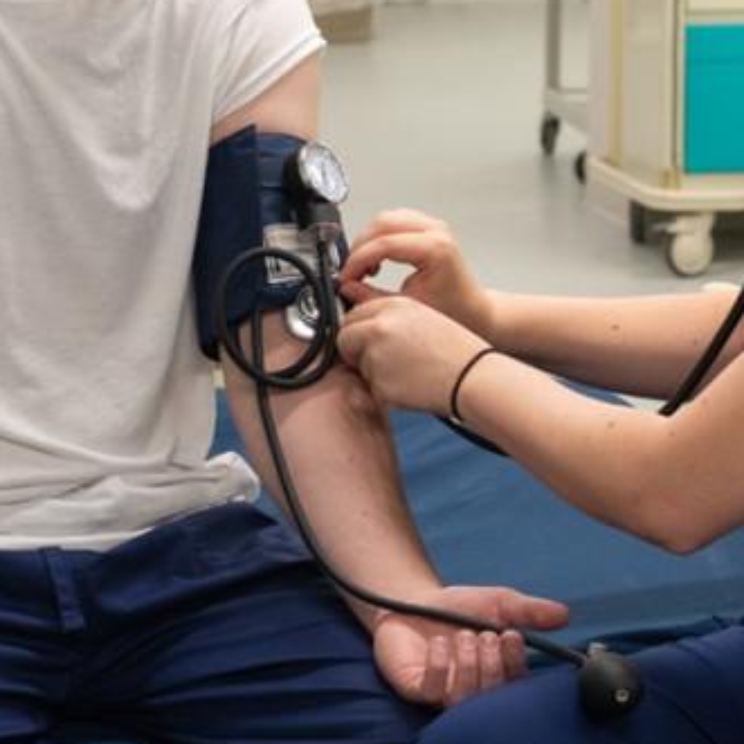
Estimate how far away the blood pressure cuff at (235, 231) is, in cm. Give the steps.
Edge pixels: (219, 141), (214, 360)
True span ≈ 16.9 cm
Span in the image = √((219 - 214)² + (360 - 141)²) = 219 px
Focal length ≈ 2690 px
Depth = focal length × true span / span in the image = 2690 × 16.9 / 219 = 207.6 cm
